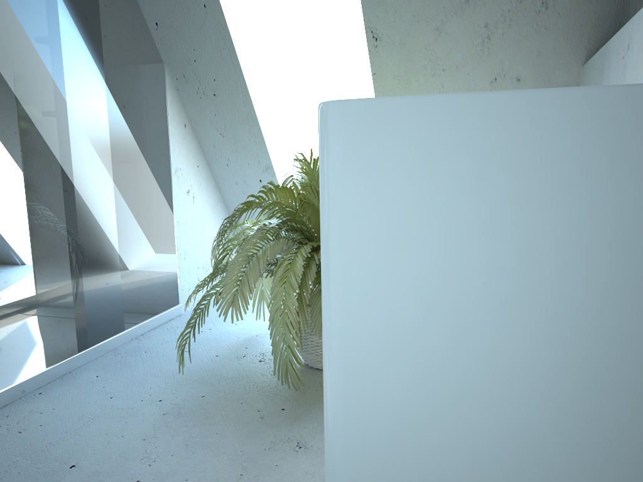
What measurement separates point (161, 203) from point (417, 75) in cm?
145

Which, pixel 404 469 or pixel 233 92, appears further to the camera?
pixel 233 92

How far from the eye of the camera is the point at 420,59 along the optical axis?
258cm

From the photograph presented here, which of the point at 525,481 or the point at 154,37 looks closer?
the point at 525,481

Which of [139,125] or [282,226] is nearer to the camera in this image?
[282,226]

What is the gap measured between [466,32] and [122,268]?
1.90 meters

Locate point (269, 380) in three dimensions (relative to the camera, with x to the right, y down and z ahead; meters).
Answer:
(-0.20, 0.55, 2.19)

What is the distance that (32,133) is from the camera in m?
2.10

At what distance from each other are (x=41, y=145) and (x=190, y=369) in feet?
3.48

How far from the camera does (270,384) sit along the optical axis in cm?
215

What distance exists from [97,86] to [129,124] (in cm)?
25

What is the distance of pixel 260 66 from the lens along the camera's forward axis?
3055 millimetres

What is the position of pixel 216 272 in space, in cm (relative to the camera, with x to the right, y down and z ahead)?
(-40, 12, 210)

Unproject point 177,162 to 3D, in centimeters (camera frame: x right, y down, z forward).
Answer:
(-79, -43, 306)

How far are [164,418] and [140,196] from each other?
1.25m

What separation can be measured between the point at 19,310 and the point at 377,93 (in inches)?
72.8

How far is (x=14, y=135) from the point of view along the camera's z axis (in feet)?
6.64

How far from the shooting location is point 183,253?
3140mm

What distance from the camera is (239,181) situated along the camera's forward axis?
3.42 metres

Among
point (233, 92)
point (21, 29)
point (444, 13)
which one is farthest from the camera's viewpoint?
point (233, 92)

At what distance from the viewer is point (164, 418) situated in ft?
6.20

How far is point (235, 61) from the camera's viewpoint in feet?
9.24

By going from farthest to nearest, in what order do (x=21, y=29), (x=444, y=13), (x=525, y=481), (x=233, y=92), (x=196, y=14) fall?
(x=233, y=92), (x=196, y=14), (x=444, y=13), (x=21, y=29), (x=525, y=481)
